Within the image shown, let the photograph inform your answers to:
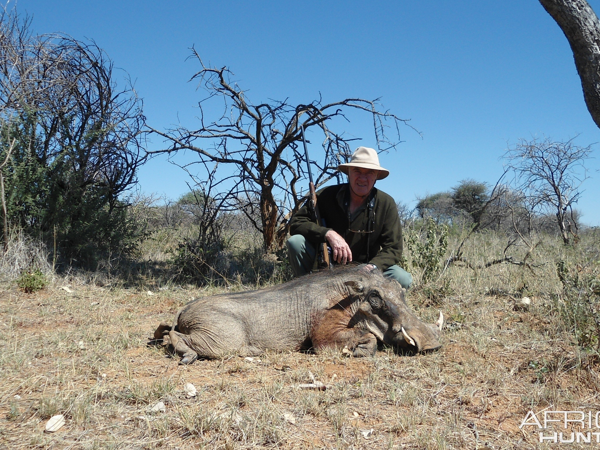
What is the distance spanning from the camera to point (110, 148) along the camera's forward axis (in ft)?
27.8

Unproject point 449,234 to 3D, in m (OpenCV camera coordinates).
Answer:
(2.65, 0.16, 8.21)

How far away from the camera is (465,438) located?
2.73 meters

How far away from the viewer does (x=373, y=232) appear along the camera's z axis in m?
5.27

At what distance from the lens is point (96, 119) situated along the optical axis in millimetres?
8333

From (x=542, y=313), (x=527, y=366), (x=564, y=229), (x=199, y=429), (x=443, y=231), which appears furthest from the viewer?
(x=564, y=229)

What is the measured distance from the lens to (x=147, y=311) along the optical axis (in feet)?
19.1

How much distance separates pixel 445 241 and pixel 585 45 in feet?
9.34

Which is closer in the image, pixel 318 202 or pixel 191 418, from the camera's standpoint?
pixel 191 418

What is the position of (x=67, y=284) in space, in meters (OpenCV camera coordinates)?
(-3.64, 0.93, 6.91)

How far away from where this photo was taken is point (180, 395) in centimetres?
317

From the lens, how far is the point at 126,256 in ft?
28.7

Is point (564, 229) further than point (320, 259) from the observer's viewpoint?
Yes

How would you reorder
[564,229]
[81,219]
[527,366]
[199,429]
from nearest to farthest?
[199,429] → [527,366] → [81,219] → [564,229]

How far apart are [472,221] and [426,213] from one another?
203 cm

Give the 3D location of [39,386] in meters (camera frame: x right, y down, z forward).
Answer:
(-1.89, 1.17, 3.20)

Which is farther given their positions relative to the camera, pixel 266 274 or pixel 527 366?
pixel 266 274

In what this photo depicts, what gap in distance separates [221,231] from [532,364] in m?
5.97

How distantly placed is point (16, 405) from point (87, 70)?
7.18 metres

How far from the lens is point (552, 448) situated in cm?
264

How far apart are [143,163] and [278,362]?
6059 millimetres

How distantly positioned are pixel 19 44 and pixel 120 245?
386cm

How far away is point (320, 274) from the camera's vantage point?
4.57 metres
